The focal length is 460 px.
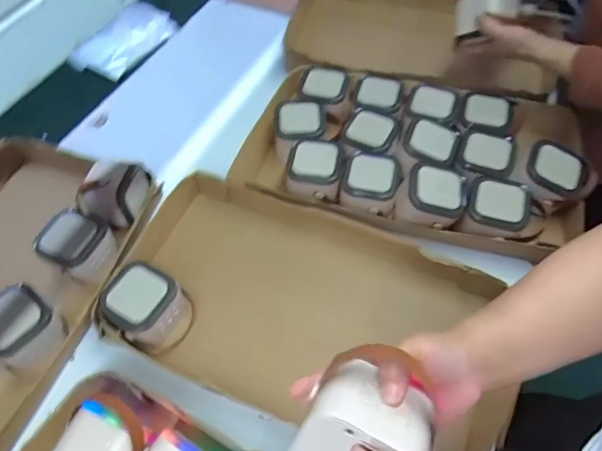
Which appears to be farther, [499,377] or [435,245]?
[435,245]

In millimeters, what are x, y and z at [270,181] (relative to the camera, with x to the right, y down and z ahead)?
(-55, -81, 850)

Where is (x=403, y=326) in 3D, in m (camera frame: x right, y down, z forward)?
(0.151, 0.149, 0.683)

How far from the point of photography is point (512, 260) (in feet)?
2.316

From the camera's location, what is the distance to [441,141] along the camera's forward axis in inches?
29.97

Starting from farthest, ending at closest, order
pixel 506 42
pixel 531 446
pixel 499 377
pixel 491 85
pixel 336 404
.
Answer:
pixel 491 85 > pixel 506 42 > pixel 531 446 > pixel 499 377 > pixel 336 404

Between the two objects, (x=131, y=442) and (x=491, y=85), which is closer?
(x=131, y=442)

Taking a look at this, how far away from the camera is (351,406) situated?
1.025ft

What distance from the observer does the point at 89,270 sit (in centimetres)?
65.7

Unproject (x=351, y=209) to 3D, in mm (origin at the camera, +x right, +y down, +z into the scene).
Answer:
(78, -25, 714)

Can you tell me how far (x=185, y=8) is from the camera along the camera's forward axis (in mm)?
1180

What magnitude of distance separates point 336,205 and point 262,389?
292 mm

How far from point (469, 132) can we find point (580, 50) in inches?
7.33

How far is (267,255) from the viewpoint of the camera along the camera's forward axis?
69.9 cm

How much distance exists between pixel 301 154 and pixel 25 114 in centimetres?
67.3

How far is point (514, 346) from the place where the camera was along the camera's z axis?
0.366 metres

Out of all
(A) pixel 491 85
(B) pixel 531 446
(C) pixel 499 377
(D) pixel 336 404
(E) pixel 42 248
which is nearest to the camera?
(D) pixel 336 404

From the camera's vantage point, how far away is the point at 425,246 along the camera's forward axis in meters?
0.759

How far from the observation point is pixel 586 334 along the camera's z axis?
37.7cm

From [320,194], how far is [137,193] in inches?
11.14

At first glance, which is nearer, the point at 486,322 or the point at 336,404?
the point at 336,404

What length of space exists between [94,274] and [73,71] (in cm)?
54.7

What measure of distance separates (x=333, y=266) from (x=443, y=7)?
671mm
